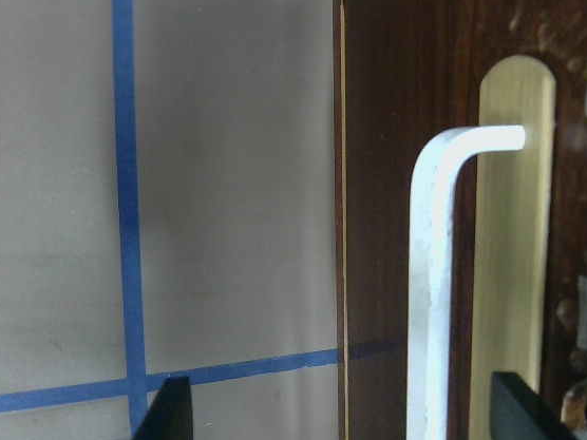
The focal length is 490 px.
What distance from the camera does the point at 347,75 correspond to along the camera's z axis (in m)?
0.271

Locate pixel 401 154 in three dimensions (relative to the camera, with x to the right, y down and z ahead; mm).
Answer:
(49, -30, 223)

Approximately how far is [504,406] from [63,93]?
0.234 m

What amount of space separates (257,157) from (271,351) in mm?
119

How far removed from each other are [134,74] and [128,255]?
0.314 feet

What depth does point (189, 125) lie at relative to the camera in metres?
0.265

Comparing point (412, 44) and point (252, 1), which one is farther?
point (252, 1)

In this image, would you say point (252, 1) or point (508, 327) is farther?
point (252, 1)

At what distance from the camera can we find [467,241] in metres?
0.168

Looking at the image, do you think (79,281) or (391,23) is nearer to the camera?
(391,23)

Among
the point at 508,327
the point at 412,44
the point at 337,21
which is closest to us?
the point at 508,327

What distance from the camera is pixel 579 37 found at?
0.415ft

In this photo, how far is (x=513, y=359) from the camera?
15.2 cm

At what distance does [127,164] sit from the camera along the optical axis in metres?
0.258

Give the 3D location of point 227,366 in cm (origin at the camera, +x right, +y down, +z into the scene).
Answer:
(-3.9, 8.7, 29.3)

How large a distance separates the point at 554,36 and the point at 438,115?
0.060 meters

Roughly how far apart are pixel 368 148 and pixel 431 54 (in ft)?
0.225

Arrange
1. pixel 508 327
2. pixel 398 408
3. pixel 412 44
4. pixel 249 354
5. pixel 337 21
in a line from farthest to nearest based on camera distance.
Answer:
pixel 249 354, pixel 337 21, pixel 398 408, pixel 412 44, pixel 508 327

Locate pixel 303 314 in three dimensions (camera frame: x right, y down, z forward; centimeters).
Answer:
(0.6, 5.9, 30.5)

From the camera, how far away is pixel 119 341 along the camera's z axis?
0.889 feet

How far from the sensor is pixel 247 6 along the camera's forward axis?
0.873 feet

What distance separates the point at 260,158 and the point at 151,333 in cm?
11.6

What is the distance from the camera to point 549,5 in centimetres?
13.5
